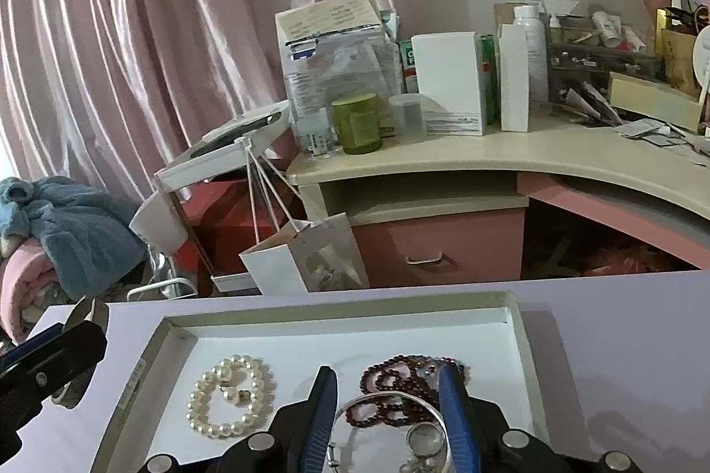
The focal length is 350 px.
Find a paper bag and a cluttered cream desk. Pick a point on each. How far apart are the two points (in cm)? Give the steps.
Paper bag: pixel (305, 259), depth ≈ 55.6 cm
Cluttered cream desk: pixel (502, 147), depth ≈ 51.6 cm
Offset across the image ≈ 37.1 cm
Depth offset = 55.6 − 51.6 = 4.0 cm
Straight-line distance = √(offset across the image² + depth offset²) = √(37.1² + 4.0²) = 37.3 cm
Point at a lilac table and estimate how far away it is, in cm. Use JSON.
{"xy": [672, 372], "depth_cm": 17.6}
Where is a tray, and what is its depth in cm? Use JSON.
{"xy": [124, 412], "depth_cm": 20.7}
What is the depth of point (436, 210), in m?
0.591
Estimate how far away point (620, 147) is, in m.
0.474
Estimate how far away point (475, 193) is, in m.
0.586
